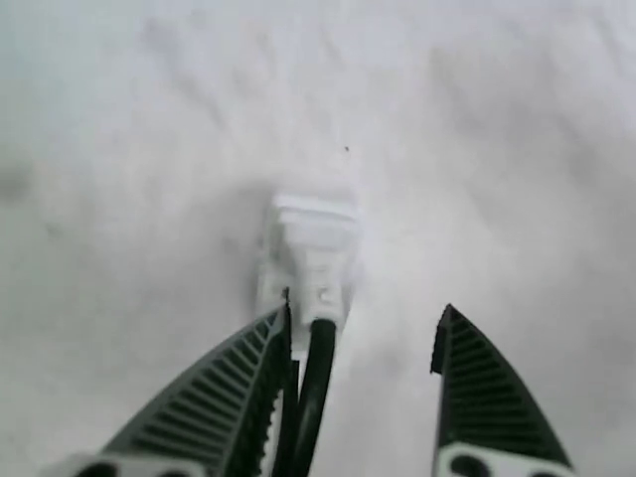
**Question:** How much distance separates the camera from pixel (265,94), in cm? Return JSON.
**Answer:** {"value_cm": 14.5}

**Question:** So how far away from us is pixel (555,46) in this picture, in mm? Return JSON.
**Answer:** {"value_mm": 141}

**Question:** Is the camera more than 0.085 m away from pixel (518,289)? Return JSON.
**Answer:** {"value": true}

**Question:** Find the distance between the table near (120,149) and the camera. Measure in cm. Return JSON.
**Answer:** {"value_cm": 14.9}

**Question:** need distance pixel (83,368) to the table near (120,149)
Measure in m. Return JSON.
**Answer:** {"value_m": 0.082}

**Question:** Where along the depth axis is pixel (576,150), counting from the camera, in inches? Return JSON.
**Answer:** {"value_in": 5.8}

